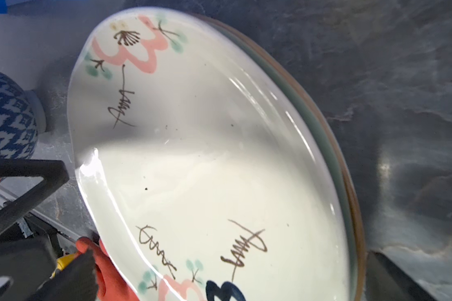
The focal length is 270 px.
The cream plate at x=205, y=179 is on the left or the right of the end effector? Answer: Left, judging by the image.
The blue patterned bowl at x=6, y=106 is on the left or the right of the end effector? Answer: Left, judging by the image.
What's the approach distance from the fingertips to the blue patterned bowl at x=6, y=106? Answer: Estimated 17.1 cm.
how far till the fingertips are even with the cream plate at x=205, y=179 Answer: Roughly 5.8 cm.
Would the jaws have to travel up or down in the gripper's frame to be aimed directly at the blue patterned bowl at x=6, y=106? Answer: You'd move down.
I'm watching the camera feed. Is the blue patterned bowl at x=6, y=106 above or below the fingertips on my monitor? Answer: The blue patterned bowl at x=6, y=106 appears above the fingertips in the image.
